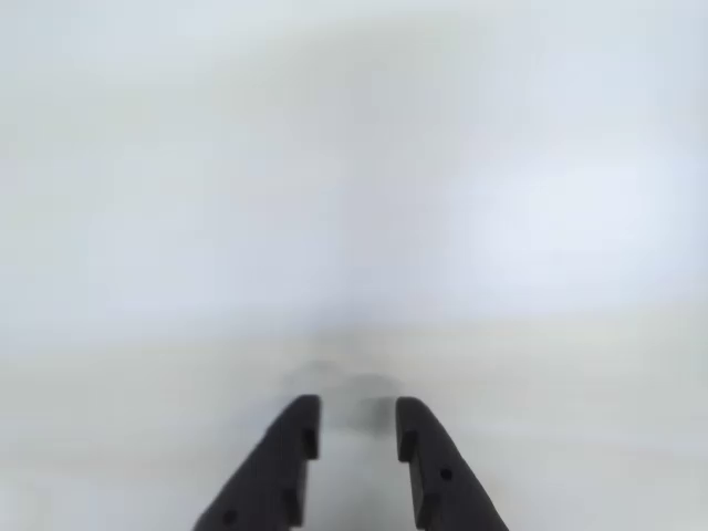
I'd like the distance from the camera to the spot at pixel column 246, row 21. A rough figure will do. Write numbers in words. One hundred forty-four millimetres.
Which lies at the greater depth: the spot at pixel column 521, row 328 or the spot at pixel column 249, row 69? The spot at pixel column 249, row 69.
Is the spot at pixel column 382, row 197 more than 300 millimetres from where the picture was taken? No.
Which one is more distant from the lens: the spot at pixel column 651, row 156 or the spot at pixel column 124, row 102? The spot at pixel column 124, row 102.
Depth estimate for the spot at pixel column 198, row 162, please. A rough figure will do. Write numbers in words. One hundred forty-three millimetres.
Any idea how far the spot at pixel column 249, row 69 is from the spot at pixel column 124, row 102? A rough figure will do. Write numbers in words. Fifty-one millimetres.
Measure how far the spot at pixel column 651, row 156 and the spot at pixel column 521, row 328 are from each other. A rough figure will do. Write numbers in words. Sixty-six millimetres.
